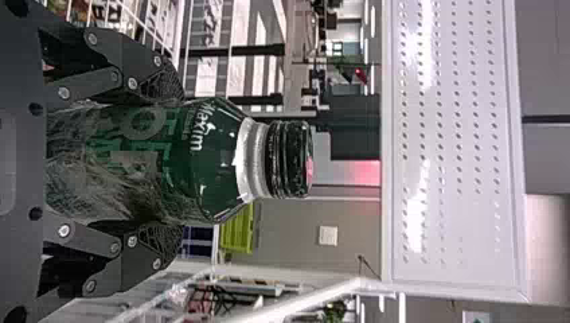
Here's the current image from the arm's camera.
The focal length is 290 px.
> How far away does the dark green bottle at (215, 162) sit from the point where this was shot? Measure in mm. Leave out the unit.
126
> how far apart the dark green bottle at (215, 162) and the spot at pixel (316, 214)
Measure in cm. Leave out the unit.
198.8
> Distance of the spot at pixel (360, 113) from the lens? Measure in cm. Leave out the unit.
134.9
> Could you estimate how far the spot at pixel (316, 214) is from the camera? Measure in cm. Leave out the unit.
206.3
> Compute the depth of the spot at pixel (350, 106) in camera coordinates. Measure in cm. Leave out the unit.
141.7
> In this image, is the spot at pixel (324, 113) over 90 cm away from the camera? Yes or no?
Yes
